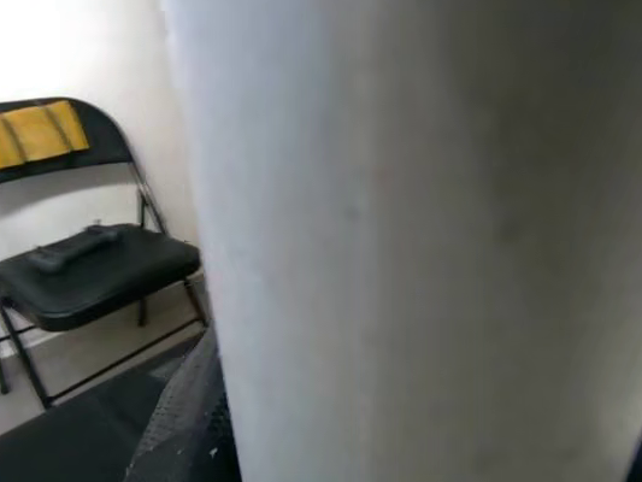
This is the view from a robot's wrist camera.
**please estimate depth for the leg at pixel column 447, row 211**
~0.050 m

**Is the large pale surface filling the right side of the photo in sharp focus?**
No, it looks blurry and out of focus.

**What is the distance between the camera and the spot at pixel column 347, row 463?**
~0.063 m

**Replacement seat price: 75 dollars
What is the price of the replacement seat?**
75 dollars

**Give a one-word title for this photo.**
Chair

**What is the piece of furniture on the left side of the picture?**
It is a black folding chair.

